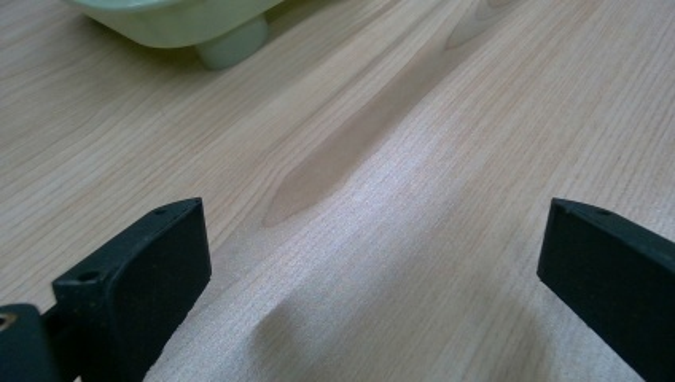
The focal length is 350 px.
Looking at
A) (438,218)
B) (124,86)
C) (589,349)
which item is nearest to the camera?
(589,349)

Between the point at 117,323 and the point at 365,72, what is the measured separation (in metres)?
0.210

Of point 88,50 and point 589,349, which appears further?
point 88,50

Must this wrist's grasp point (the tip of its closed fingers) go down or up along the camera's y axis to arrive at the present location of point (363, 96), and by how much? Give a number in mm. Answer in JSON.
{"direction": "up", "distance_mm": 68}

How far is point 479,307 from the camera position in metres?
0.135

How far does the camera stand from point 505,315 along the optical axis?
0.434ft

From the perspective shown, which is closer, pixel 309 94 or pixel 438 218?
pixel 438 218

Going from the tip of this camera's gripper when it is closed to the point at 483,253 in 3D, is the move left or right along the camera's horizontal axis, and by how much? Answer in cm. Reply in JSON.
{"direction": "right", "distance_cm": 5.4}

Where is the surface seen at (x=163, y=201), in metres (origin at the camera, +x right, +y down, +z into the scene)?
(-0.078, 0.005, 0.155)

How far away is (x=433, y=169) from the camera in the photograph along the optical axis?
18.0 cm

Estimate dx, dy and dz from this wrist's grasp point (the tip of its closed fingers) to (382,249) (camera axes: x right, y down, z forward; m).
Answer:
(0.010, 0.018, 0.037)

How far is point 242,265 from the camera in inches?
5.33

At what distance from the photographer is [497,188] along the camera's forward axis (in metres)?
0.168

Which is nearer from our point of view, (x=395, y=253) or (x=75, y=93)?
(x=395, y=253)

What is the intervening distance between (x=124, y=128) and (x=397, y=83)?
6.39 inches

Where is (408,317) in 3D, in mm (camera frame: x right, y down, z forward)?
(26, 47, 128)

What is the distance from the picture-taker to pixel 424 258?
0.149 metres

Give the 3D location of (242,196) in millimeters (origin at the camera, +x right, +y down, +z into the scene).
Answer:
(-45, 2, 162)

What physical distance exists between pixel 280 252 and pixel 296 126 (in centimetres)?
9.0

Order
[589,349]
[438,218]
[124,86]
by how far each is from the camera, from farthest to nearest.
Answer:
1. [124,86]
2. [438,218]
3. [589,349]

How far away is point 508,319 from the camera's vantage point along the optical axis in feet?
0.430

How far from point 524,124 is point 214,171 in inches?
6.60

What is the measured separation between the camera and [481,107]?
0.200 metres

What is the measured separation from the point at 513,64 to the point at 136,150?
22.5 cm

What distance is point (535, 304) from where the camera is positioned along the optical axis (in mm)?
136

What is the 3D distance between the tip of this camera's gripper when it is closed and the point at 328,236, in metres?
0.041

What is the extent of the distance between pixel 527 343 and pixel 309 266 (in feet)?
0.280
